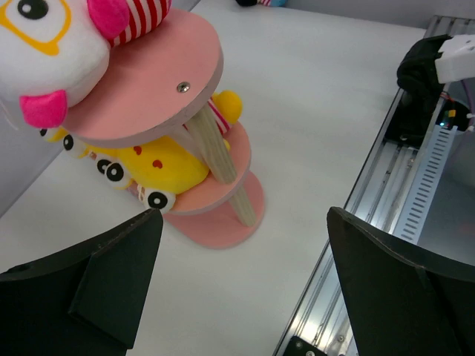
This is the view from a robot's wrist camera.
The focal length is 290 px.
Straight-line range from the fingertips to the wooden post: 0.16 m.
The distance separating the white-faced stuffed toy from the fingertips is 0.20 m.
